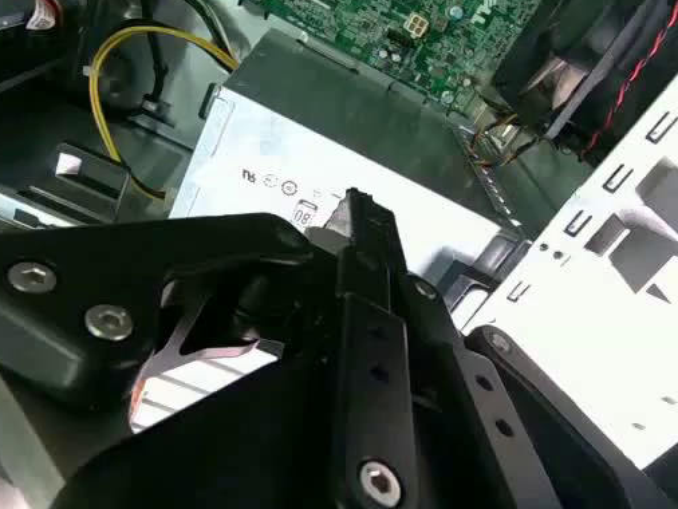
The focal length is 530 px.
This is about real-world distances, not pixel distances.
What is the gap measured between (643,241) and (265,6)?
30.8cm

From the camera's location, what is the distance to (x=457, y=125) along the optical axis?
1.165 feet

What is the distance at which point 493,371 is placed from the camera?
10.1 centimetres

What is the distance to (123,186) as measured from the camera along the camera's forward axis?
0.223 metres

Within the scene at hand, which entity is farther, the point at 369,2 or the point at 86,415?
the point at 369,2

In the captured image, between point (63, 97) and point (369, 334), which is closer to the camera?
point (369, 334)

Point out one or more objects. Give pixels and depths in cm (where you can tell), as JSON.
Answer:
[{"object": "yellow cable", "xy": [93, 86]}, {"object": "power-supply box", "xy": [338, 129], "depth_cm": 22.5}]

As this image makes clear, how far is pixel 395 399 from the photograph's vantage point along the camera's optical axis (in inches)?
3.20

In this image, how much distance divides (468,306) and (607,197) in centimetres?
7.1

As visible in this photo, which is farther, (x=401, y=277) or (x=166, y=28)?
(x=166, y=28)

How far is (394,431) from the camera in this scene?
2.95 inches

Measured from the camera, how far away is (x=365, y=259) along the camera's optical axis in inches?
4.91

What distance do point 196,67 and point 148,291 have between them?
294 mm

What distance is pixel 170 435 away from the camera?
0.067m

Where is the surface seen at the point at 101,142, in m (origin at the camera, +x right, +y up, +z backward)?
(-0.143, 0.067, -0.314)

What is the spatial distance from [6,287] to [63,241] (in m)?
0.015

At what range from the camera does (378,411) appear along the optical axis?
0.077 m

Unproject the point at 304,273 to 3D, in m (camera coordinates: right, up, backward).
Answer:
(-0.008, -0.004, -0.117)
